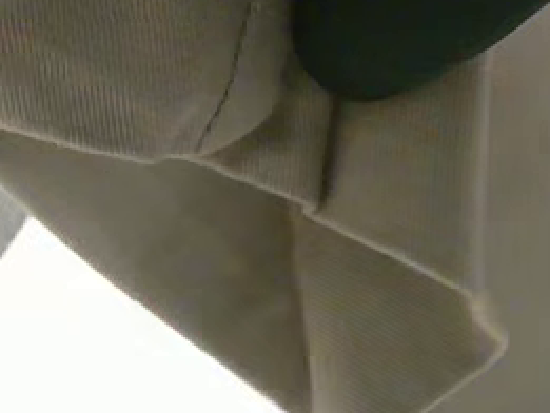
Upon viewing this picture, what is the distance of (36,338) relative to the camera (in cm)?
59.4

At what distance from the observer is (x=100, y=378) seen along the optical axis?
516 mm

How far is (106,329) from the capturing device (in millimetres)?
540

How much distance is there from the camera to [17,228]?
2.355ft

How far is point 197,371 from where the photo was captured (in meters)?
0.460

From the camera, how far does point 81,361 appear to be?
1.771 ft
